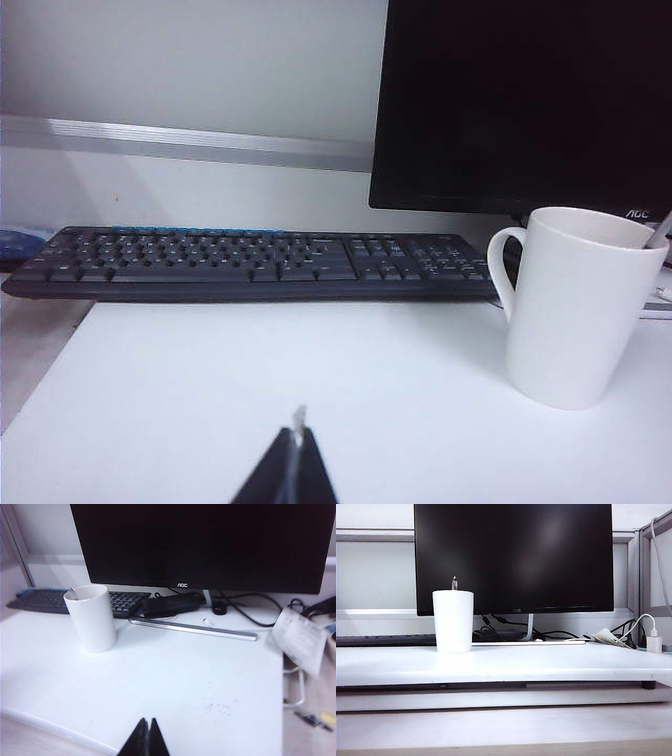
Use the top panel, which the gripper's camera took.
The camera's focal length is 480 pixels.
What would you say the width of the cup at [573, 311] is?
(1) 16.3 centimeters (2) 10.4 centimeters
2
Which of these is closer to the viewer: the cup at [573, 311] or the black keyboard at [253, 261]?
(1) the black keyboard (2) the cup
2
